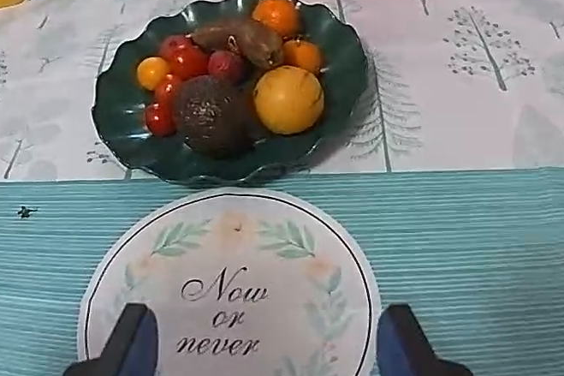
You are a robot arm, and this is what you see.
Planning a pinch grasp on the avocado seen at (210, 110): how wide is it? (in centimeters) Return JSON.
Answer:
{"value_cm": 5.8}
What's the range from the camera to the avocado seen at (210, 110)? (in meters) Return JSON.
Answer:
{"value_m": 0.378}
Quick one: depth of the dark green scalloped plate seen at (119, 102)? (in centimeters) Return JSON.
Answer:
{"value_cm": 45.6}
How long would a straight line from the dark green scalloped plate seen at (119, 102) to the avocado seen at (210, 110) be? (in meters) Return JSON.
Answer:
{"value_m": 0.122}
